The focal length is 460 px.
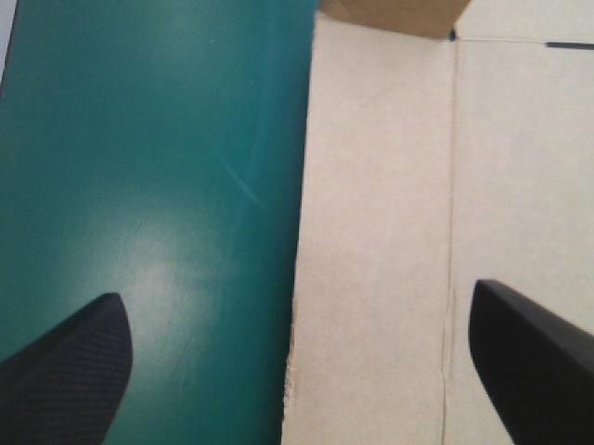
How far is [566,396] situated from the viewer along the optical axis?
0.265ft

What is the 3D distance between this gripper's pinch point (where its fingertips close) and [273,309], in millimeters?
190

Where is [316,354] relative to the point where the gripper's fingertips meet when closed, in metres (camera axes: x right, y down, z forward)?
(0.012, 0.063, 0.162)

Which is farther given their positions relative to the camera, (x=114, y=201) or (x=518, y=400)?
(x=114, y=201)

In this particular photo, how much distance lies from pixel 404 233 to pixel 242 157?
4.75 inches

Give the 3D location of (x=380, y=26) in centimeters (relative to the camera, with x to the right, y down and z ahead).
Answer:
(6.0, -11.9, 31.7)

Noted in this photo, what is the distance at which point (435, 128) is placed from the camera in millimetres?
309

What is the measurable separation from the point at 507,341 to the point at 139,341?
26.4cm

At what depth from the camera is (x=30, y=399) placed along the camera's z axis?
0.258 ft

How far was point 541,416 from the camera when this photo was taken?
0.090 metres

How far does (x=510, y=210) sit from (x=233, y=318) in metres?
0.194

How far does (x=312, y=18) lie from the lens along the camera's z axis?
1.075 feet

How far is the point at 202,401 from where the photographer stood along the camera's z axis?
0.986 ft

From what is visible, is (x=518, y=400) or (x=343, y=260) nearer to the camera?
(x=518, y=400)

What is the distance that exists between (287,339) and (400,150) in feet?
0.480

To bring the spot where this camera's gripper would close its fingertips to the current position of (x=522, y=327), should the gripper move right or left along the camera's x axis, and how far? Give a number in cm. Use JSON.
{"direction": "right", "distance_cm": 4.5}

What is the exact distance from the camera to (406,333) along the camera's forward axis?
0.952ft

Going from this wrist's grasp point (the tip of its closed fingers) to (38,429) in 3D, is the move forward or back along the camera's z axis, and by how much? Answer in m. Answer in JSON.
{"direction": "back", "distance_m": 0.039}

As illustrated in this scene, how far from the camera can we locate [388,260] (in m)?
0.295

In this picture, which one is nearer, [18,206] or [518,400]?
[518,400]

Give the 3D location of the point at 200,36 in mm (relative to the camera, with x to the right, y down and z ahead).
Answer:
(-67, -118, 333)

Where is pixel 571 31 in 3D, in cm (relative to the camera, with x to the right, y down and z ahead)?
(18.5, -11.2, 30.9)

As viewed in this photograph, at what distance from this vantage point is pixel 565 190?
0.297 meters

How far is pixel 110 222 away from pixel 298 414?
17.8 centimetres

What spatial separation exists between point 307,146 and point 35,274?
207 millimetres
